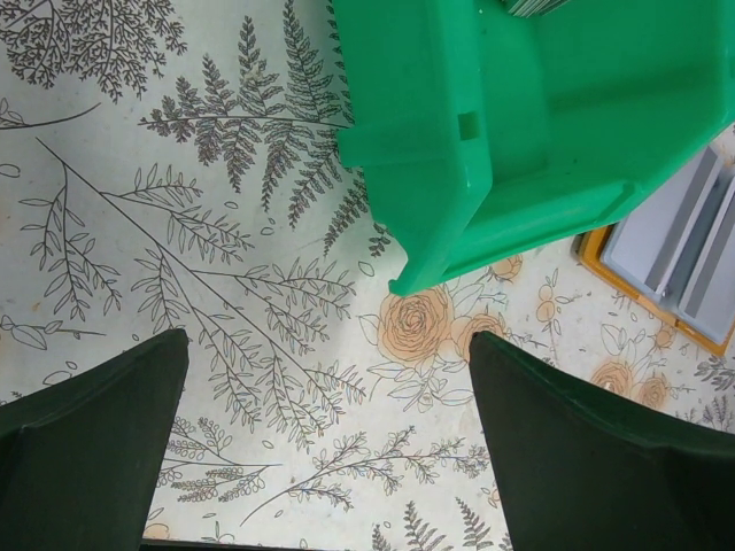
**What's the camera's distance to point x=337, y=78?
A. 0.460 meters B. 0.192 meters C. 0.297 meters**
B. 0.192 meters

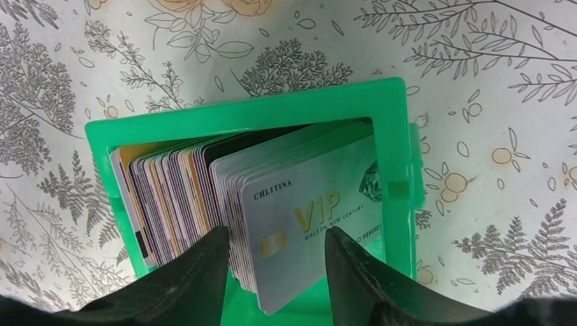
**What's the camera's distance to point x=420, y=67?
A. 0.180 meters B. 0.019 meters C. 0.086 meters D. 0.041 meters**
A. 0.180 meters

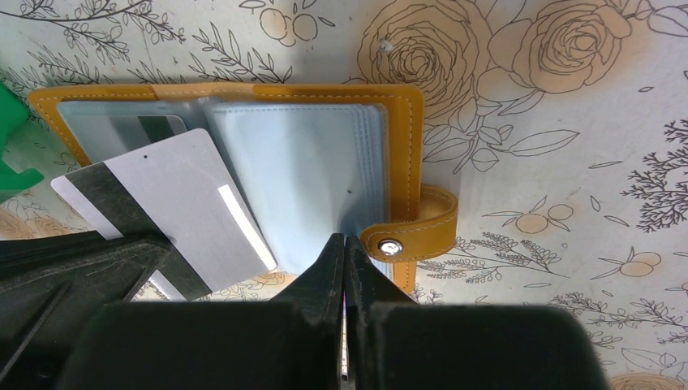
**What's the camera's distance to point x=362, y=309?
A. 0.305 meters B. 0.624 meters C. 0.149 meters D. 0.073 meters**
D. 0.073 meters

